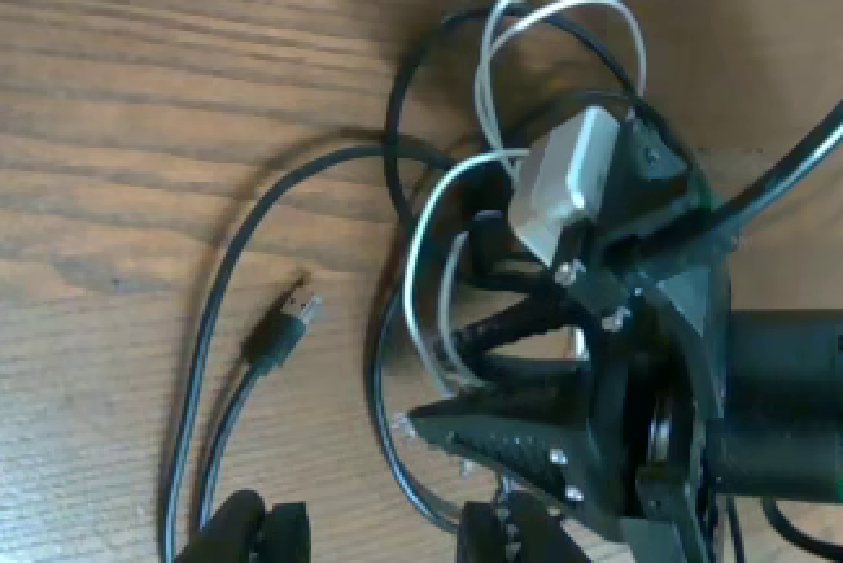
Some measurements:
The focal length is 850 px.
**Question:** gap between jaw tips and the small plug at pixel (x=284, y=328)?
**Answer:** 20.2 centimeters

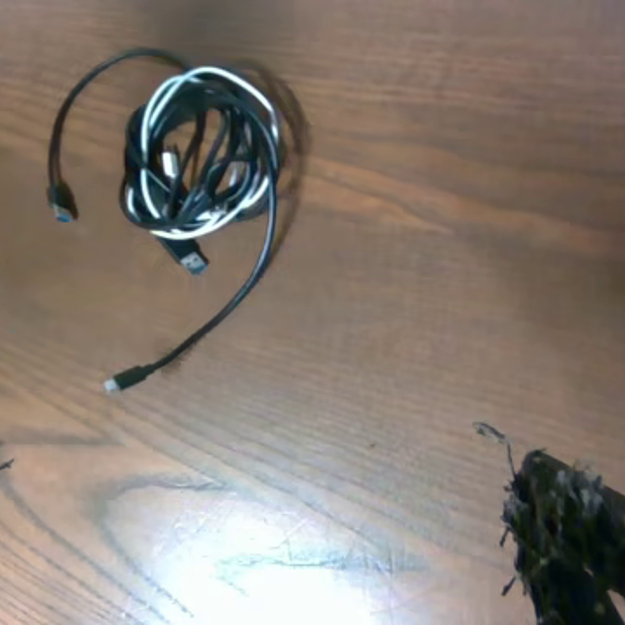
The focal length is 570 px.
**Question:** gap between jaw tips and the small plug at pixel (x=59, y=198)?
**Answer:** 37.0 centimeters

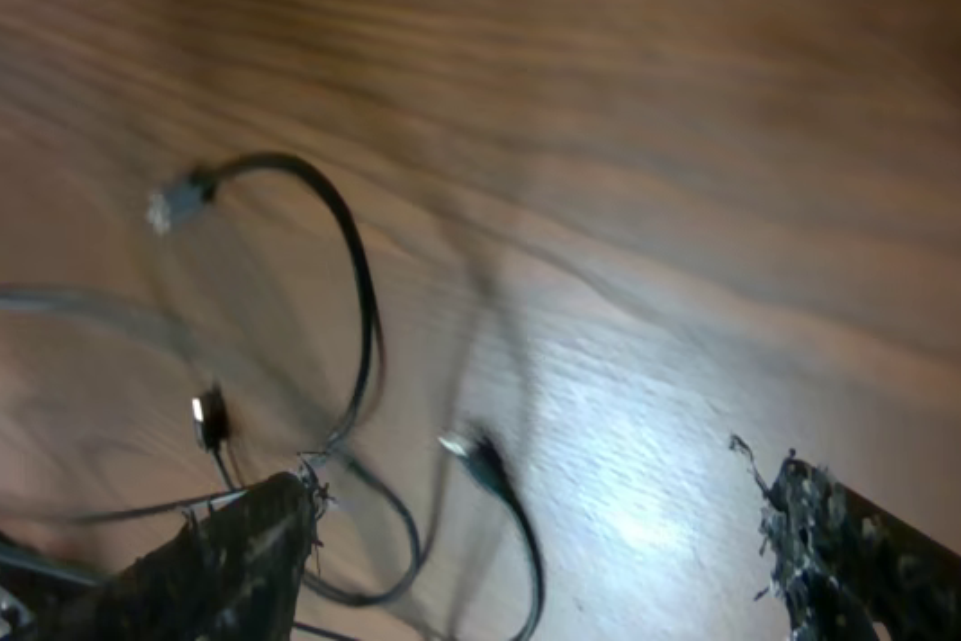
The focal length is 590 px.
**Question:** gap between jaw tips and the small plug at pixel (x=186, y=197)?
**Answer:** 26.6 centimeters

